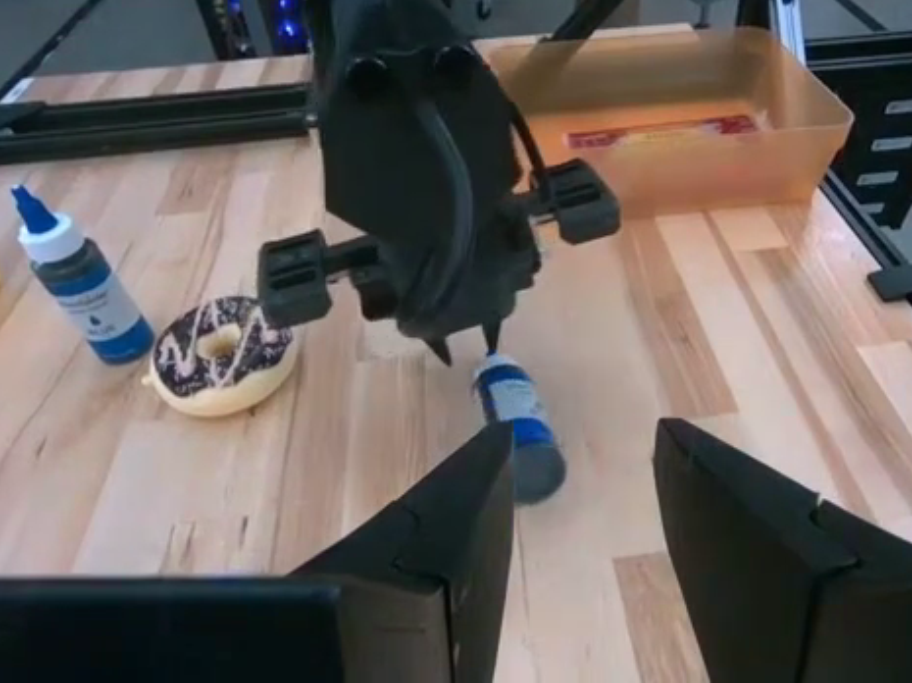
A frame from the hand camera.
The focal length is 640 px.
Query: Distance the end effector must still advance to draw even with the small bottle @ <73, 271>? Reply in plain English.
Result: The along-axis distance from the fingertips to the small bottle @ <73, 271> works out to 24.7 cm.
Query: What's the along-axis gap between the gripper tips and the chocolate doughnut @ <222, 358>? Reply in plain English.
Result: Projected onto the approach axis, the distance from the fingertips to the chocolate doughnut @ <222, 358> comes to 24.2 cm.
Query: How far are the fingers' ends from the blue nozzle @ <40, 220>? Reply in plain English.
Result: Straight-line range from the fingertips to the blue nozzle @ <40, 220>: 36.8 cm.
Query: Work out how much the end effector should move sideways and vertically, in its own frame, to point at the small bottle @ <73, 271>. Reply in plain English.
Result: The in-plane displacement from the gripper axis to the small bottle @ <73, 271> amounts to 27.0 cm to the left and 3.1 cm down.
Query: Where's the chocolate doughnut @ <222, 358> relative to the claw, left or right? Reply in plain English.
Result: The chocolate doughnut @ <222, 358> lies to the gripper's left.
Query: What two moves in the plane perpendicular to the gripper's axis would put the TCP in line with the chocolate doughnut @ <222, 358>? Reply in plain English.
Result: To center the chocolate doughnut @ <222, 358> on the tool axis, the gripper moves 19.1 cm to the left and 8.2 cm down.
